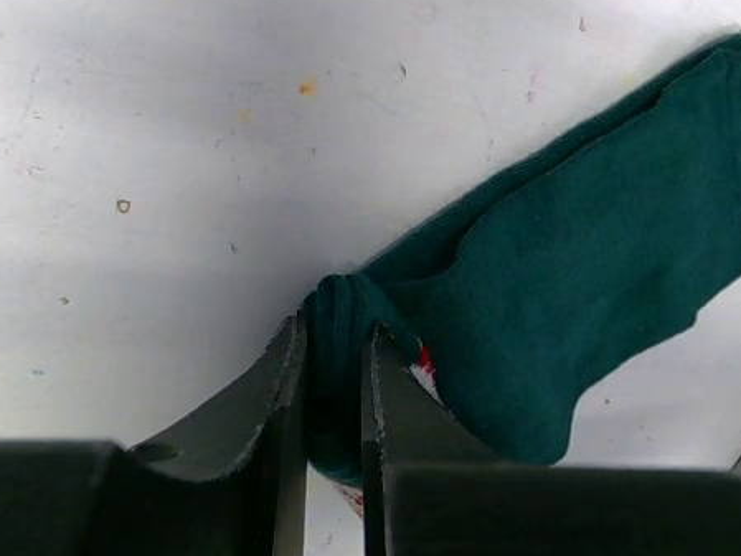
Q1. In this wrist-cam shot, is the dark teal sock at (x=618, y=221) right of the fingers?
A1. yes

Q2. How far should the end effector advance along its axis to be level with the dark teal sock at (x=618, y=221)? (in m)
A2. Around 0.043 m forward.

